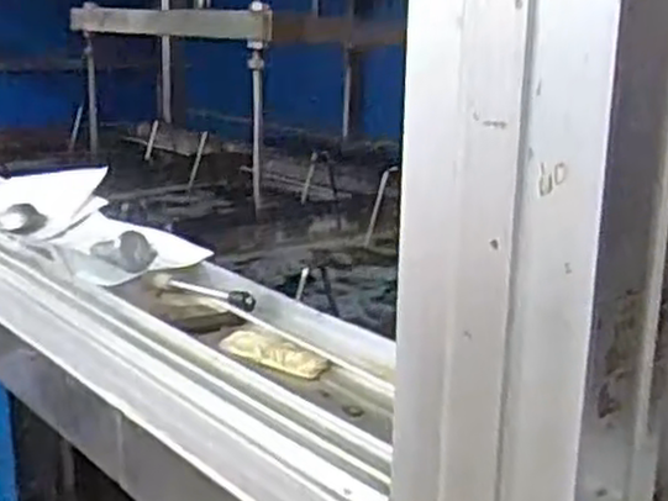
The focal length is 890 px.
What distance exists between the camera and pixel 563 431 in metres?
0.269

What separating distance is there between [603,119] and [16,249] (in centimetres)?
51.7

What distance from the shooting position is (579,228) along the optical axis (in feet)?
0.833

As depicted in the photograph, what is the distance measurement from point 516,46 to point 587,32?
0.072ft

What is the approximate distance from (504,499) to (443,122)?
0.405 feet

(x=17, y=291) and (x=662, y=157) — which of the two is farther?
(x=17, y=291)

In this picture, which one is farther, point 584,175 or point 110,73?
point 110,73

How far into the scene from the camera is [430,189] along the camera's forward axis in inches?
11.62

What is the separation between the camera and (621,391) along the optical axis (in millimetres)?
283

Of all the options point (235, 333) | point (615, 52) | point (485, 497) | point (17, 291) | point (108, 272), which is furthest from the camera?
point (17, 291)

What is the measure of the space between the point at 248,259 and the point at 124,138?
44.77 inches

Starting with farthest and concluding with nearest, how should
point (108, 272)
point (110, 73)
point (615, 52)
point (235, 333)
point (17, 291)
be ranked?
1. point (110, 73)
2. point (17, 291)
3. point (108, 272)
4. point (235, 333)
5. point (615, 52)

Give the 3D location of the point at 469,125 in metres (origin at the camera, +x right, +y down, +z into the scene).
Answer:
(0.042, -0.039, 0.276)

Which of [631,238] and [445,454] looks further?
[445,454]

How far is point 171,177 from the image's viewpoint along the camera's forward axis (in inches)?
106.28

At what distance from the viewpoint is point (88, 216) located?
691 mm

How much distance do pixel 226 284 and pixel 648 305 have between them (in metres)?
0.321

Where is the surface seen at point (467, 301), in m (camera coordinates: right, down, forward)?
(0.043, 0.017, 0.287)

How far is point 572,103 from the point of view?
250 mm

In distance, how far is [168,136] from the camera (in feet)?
8.554

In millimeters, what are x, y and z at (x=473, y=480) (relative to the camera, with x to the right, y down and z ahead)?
(47, 77, 298)

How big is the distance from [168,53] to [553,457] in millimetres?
2390

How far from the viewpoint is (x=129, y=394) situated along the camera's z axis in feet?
1.593
